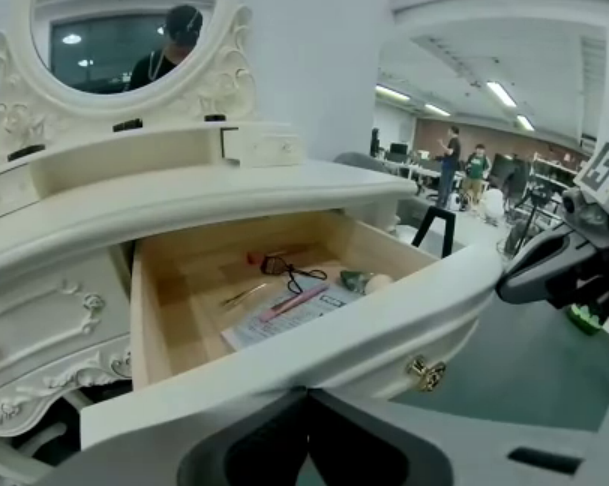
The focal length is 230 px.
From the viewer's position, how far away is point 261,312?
266 millimetres

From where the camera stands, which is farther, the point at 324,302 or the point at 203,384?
the point at 324,302

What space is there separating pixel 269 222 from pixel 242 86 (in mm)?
426

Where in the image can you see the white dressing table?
[45, 224]

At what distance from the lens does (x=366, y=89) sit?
2.575 ft

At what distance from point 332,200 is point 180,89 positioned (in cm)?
49.0

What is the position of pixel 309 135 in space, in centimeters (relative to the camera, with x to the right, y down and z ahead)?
(1.8, -36.0, 73.9)

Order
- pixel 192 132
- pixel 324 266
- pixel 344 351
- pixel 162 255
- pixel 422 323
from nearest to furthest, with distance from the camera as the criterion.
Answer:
pixel 344 351
pixel 422 323
pixel 162 255
pixel 324 266
pixel 192 132

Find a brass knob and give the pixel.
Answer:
(426, 375)

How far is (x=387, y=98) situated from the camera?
4.755 meters

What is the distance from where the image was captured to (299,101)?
67.0cm

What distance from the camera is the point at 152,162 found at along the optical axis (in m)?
0.446

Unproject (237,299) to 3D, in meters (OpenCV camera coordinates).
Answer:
(-0.089, 0.074, 0.287)

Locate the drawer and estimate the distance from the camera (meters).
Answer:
(267, 357), 0.110 meters

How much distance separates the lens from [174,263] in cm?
31.7

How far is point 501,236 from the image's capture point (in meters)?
3.625

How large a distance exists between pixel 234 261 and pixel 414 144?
259.75 inches

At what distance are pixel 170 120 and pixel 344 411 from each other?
2.123ft

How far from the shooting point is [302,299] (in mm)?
290

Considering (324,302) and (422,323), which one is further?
(324,302)
